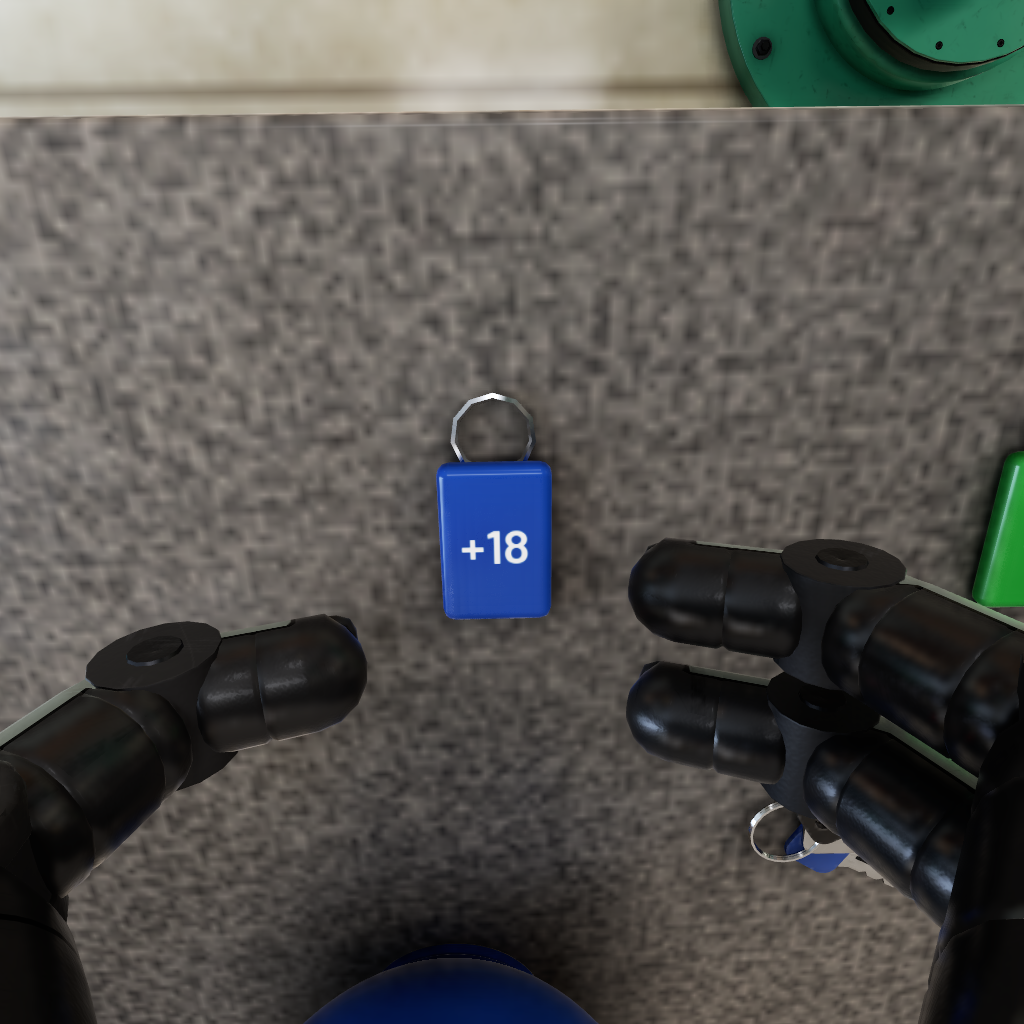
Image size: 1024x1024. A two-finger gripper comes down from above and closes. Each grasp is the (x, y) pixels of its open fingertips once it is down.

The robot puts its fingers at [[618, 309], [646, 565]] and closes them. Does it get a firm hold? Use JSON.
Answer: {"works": false, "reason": "misses"}

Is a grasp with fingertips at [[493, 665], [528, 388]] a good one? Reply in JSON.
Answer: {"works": true}

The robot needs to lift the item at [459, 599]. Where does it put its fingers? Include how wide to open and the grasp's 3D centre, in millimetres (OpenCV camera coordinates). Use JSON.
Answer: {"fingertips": [[402, 537], [586, 535]], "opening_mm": 53, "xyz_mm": [-5, 7, 196]}

